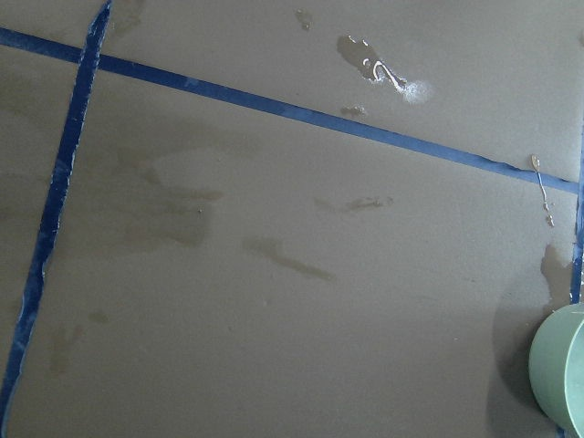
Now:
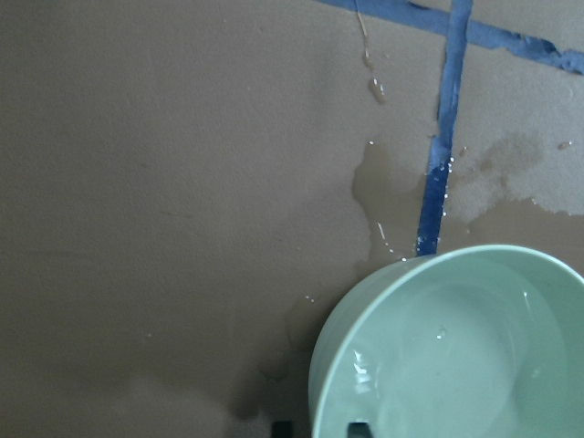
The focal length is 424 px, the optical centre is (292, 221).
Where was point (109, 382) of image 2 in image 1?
[441, 361]
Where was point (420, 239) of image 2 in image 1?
[571, 294]
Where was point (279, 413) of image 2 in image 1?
[511, 383]
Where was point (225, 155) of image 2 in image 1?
[488, 252]
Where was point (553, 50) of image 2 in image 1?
out of view
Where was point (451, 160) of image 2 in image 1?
[582, 254]
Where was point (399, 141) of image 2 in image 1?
[560, 245]
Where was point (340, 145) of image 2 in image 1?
[535, 247]
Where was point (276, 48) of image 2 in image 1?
[507, 202]
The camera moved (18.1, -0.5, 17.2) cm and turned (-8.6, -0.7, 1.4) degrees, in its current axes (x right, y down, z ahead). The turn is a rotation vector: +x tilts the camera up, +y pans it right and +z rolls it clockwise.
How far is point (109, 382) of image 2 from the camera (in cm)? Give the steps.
In image 1: (441, 361)
Lens distortion: small
With the camera's turn undone = (441, 361) rotated by (8.6, 0.7, -1.4) degrees = (444, 290)
Disparity in x = 444 - 109 = 335 px
Pixels from centre = 444 - 292 = 152 px
Depth = (focal length * move right - pixels from centre * move ahead) / disparity = (424 * 18.1 - 152 * 17.2) / 335 = (7674.4 - 2614.4) / 335 = 5060 / 335 = 15.1 cm
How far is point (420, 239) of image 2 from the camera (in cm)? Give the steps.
In image 1: (571, 294)
Lens distortion: small
With the camera's turn undone = (571, 294) rotated by (8.6, 0.7, -1.4) degrees = (576, 223)
Disparity in x = 576 - 420 = 156 px
Pixels from centre = 576 - 292 = 284 px
Depth = (focal length * move right - pixels from centre * move ahead) / disparity = (424 * 18.1 - 284 * 17.2) / 156 = (7674.4 - 4884.8) / 156 = 2789.6 / 156 = 17.9 cm
